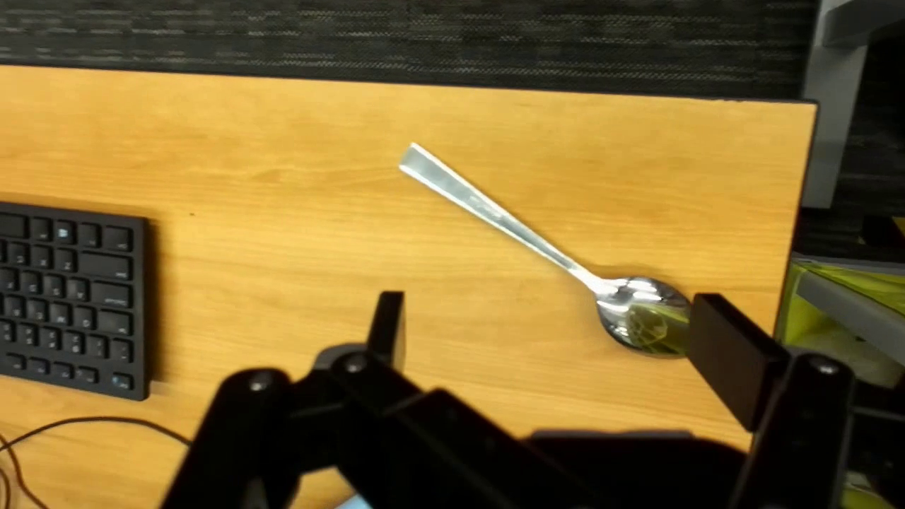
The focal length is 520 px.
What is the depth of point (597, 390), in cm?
31.4
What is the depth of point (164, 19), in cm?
112.5
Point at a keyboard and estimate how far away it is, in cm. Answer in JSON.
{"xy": [73, 345], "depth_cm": 37.6}
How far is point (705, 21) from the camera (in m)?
0.903
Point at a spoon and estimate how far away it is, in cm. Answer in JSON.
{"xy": [642, 306], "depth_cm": 29.5}
